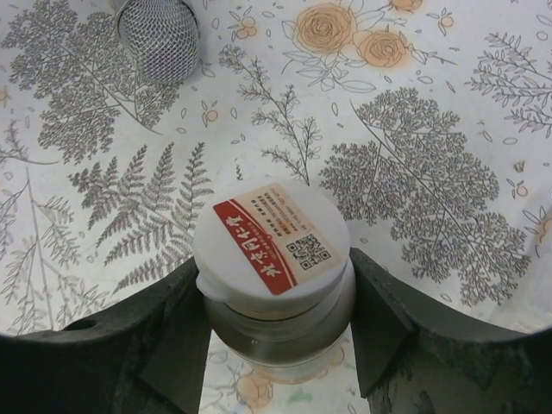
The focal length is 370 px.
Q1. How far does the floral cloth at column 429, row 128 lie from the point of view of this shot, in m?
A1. Approximately 0.215 metres.

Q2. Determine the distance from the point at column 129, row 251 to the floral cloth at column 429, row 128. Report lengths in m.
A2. Approximately 0.190 metres.

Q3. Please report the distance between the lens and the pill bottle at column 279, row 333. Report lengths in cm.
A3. Approximately 9.4 centimetres.

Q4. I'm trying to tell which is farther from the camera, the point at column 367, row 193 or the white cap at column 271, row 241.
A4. The point at column 367, row 193.

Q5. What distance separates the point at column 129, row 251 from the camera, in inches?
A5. Approximately 8.7 inches.

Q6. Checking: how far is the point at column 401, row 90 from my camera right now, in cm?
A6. Approximately 22.4 centimetres.

